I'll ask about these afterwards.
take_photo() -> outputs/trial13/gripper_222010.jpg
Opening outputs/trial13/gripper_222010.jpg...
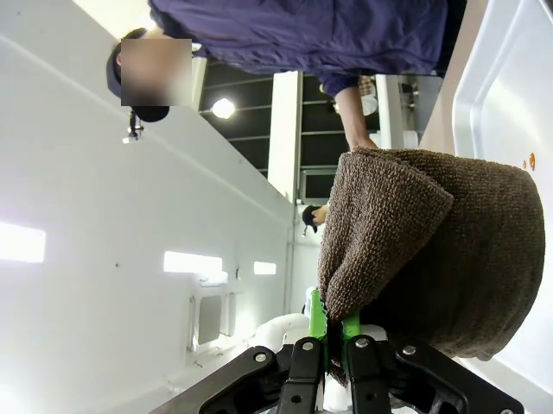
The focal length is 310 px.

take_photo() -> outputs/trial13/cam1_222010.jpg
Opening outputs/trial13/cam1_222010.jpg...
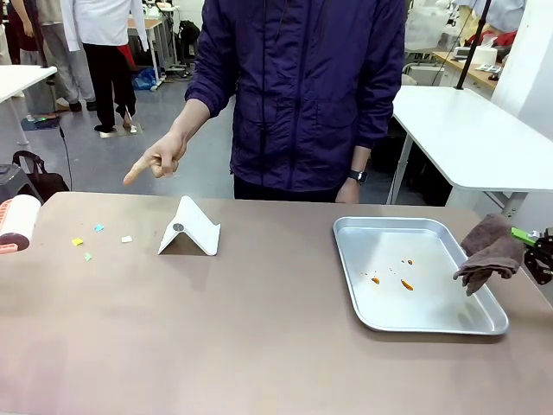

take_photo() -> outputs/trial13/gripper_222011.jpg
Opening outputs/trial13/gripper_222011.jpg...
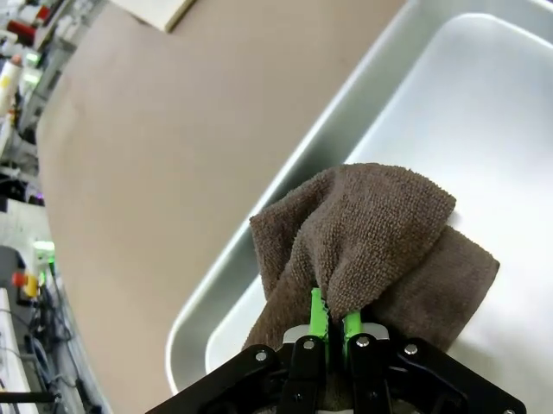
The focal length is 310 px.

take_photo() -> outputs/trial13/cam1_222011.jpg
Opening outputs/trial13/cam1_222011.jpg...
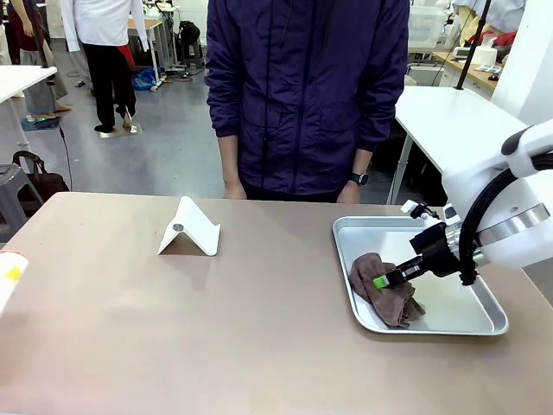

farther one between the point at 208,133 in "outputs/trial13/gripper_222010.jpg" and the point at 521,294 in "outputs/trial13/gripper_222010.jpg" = the point at 208,133 in "outputs/trial13/gripper_222010.jpg"
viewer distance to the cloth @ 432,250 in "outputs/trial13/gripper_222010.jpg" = 11.4 cm
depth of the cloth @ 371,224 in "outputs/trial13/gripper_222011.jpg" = 12.2 cm
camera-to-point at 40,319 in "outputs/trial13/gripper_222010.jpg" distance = 137.8 cm
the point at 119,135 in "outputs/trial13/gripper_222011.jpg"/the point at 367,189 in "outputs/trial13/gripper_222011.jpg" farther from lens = the point at 119,135 in "outputs/trial13/gripper_222011.jpg"
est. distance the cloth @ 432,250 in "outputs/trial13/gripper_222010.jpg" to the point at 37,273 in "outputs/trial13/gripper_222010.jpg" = 190.3 cm
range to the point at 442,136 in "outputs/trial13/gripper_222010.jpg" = 53.9 cm
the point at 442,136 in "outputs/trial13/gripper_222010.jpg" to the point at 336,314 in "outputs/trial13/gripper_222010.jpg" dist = 55.7 cm
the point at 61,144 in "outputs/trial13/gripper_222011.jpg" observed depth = 45.3 cm
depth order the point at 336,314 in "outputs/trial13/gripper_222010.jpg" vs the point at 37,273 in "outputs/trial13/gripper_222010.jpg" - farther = the point at 37,273 in "outputs/trial13/gripper_222010.jpg"
